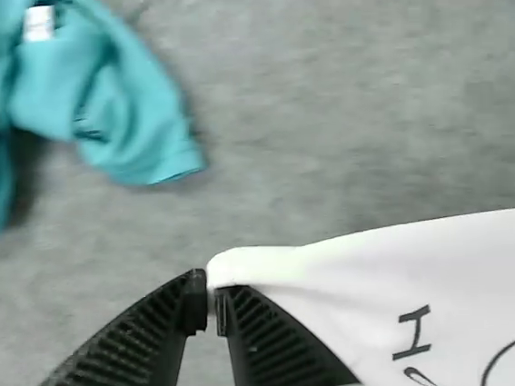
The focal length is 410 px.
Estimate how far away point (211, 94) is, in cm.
24.1
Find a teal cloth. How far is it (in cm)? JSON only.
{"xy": [88, 86], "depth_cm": 22.6}
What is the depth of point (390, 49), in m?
0.23
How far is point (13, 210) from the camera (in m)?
0.26
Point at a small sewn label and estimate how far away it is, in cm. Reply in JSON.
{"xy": [39, 18], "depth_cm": 22.4}
